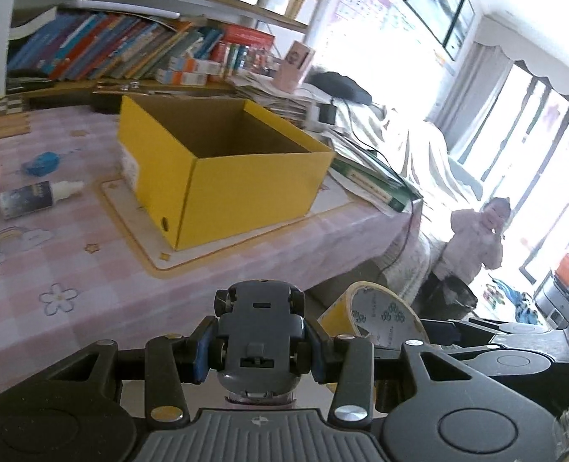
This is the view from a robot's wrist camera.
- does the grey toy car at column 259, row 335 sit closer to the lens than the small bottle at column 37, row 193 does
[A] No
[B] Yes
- B
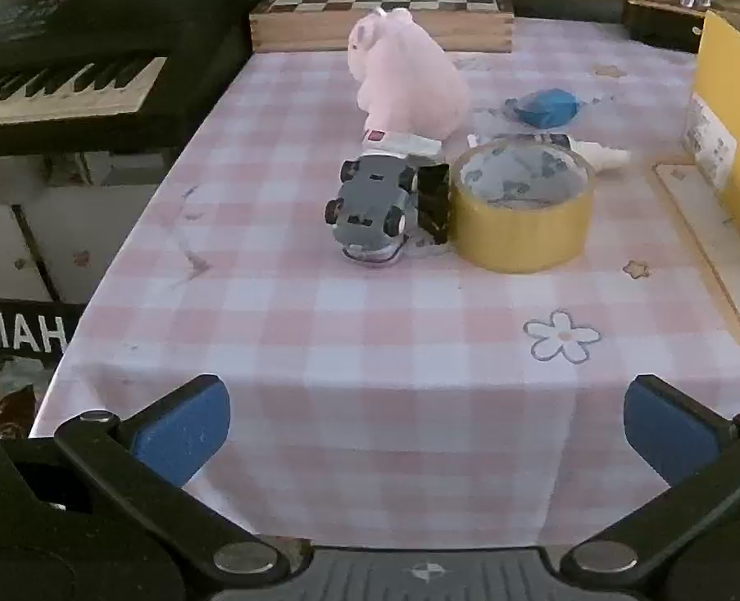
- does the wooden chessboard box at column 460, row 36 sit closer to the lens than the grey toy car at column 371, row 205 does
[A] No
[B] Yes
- A
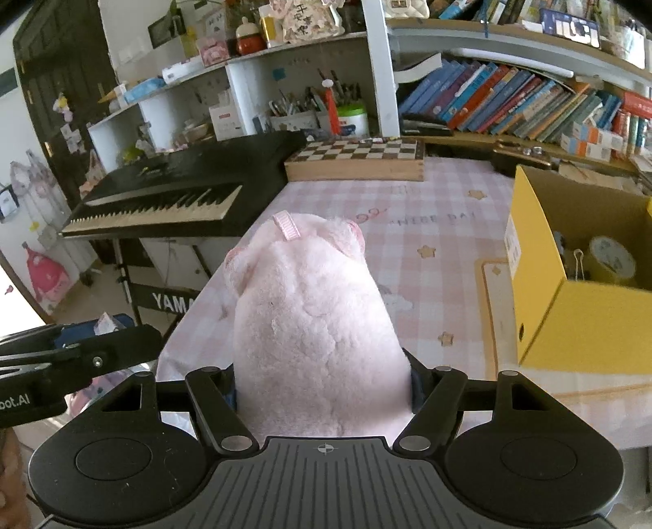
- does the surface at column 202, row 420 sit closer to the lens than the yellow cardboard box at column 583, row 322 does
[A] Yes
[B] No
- A
